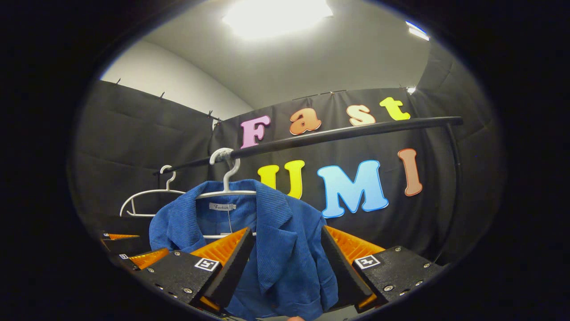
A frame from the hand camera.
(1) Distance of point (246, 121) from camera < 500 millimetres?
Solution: no
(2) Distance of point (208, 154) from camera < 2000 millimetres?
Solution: yes
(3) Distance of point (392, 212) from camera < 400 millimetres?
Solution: no
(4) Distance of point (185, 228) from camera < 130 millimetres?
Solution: no
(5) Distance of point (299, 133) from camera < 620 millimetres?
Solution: no
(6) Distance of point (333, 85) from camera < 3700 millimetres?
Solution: yes
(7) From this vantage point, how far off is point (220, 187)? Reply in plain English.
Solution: The estimated depth of point (220, 187) from the camera is 245 millimetres.
